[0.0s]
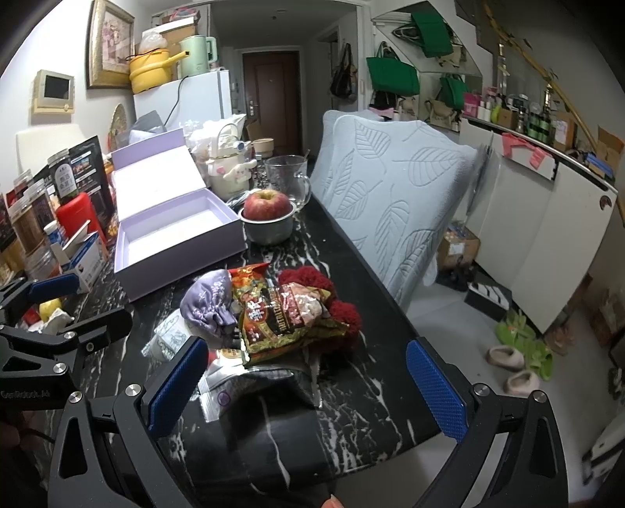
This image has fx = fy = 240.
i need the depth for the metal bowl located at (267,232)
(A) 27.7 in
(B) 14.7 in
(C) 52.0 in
(B) 14.7 in
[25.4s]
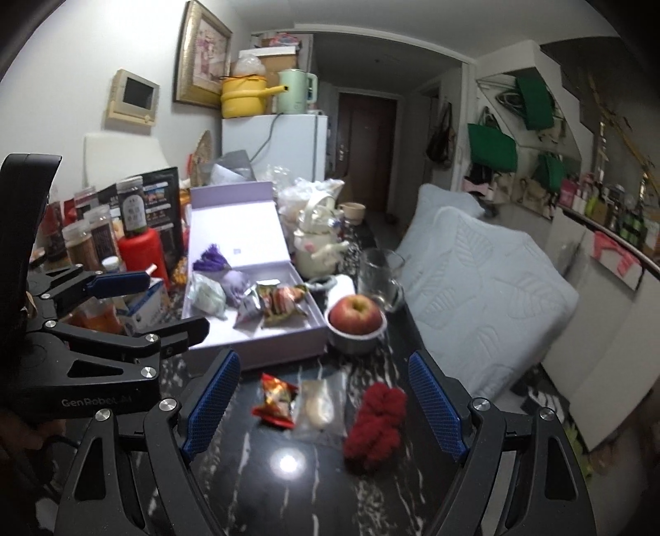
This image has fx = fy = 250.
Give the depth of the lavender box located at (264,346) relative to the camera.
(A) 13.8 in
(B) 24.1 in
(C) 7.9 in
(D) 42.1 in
(A) 13.8 in
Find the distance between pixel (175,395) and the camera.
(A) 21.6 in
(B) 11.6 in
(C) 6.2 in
(B) 11.6 in
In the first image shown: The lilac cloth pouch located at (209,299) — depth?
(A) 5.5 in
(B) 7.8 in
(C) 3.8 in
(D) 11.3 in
(B) 7.8 in
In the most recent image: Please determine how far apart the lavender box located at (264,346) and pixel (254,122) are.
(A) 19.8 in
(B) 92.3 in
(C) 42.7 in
(C) 42.7 in
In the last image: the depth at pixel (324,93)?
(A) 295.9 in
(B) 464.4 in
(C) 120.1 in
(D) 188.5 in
(C) 120.1 in
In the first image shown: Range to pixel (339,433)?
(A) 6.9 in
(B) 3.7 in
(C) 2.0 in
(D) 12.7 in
(A) 6.9 in
